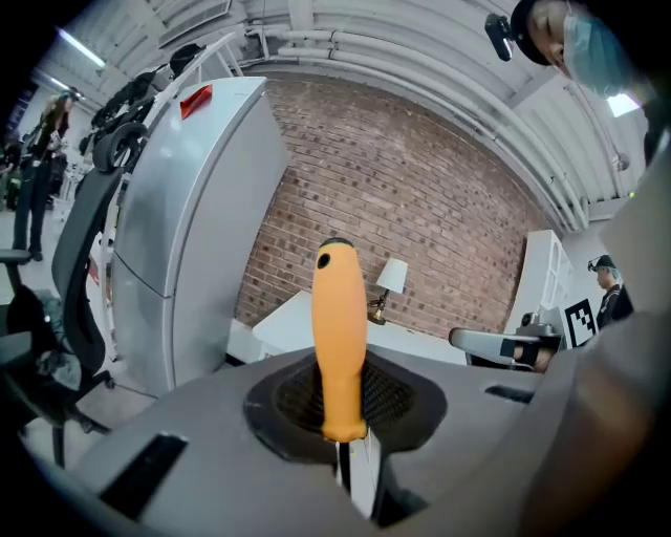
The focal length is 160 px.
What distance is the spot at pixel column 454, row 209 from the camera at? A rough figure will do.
39 in
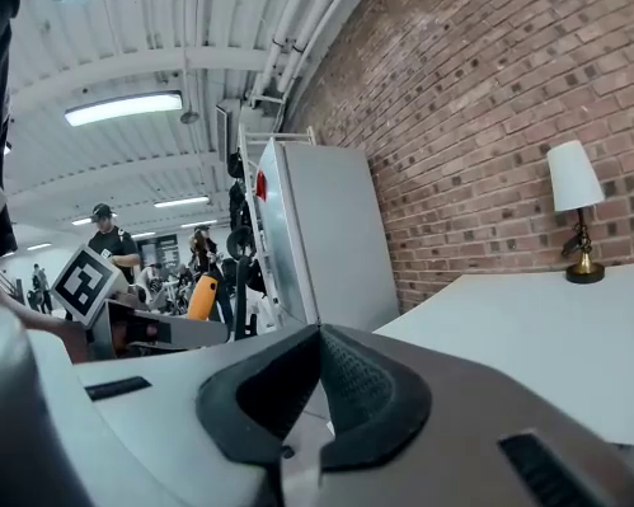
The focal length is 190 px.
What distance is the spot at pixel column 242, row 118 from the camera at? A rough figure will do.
69 in
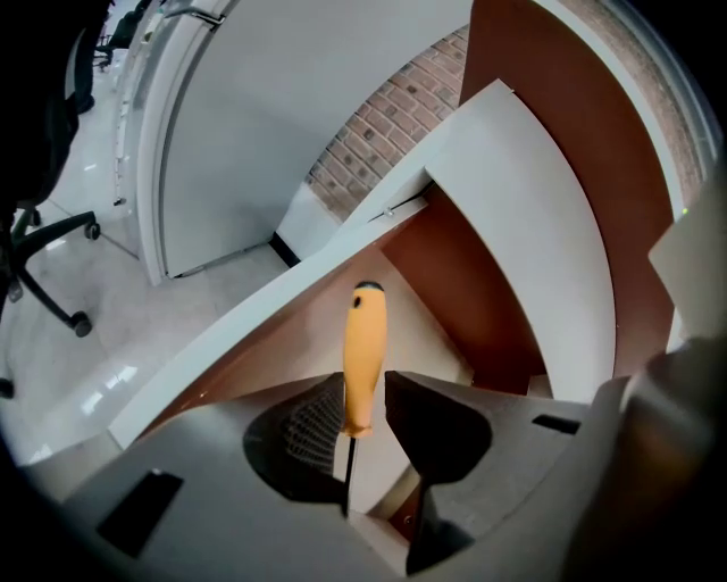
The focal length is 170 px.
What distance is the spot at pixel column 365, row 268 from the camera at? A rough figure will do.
9 in
